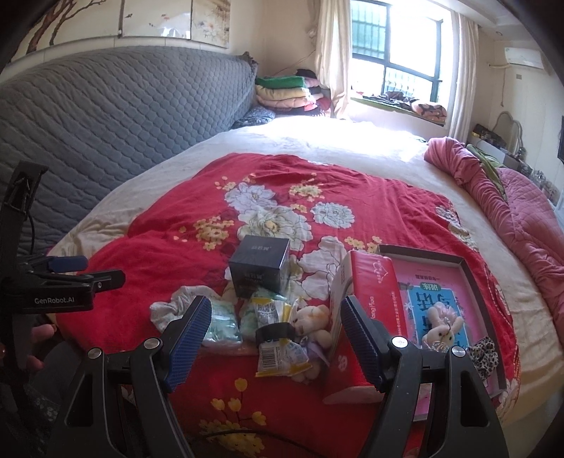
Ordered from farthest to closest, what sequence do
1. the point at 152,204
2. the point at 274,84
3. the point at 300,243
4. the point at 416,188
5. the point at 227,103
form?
the point at 274,84, the point at 227,103, the point at 416,188, the point at 152,204, the point at 300,243

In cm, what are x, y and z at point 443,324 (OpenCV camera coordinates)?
(24.3, 12.2, 23.3)

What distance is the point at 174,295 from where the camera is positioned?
0.985 ft

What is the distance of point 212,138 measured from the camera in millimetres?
998

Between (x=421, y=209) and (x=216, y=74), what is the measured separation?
1335 mm

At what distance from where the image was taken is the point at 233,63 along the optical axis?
1.213m

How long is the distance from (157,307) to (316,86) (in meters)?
2.649

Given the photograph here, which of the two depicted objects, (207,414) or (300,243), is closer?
(207,414)

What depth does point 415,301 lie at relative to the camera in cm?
30.3

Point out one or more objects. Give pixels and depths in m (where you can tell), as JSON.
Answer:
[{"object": "tray", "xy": [470, 279]}, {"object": "red tissue pack", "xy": [367, 310]}, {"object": "plush rabbit", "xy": [442, 326], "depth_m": 0.220}, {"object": "small teddy", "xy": [312, 319], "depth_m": 0.256}, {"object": "dark box", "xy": [259, 270], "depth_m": 0.291}]

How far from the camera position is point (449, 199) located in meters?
0.595

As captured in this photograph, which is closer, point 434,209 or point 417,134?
point 434,209

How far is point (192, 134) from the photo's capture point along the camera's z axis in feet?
3.114

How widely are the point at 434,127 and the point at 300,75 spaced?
1918mm

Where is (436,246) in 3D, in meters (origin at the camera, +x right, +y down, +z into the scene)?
(0.369, 0.012, 0.411)

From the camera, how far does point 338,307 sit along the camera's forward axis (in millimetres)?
244

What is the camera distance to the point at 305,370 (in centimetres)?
21.5

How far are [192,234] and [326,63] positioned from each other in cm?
266.0
